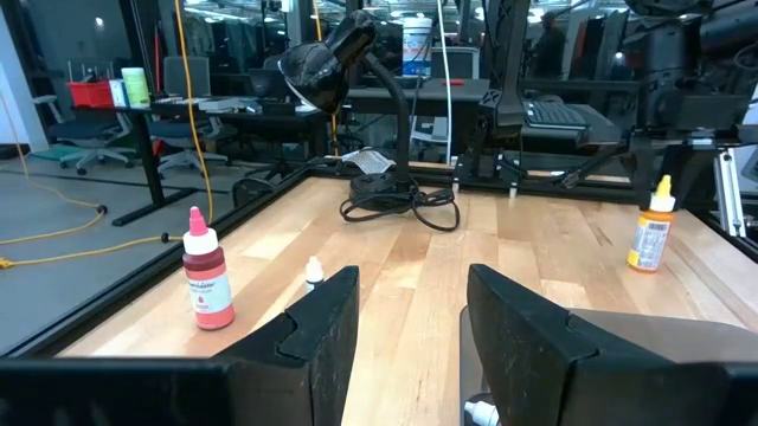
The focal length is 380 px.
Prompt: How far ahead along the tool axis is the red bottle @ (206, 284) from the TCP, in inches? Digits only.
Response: 8.2

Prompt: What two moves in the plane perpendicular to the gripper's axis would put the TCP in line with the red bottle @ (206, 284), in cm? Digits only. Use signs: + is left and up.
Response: [17.1, -12.1]

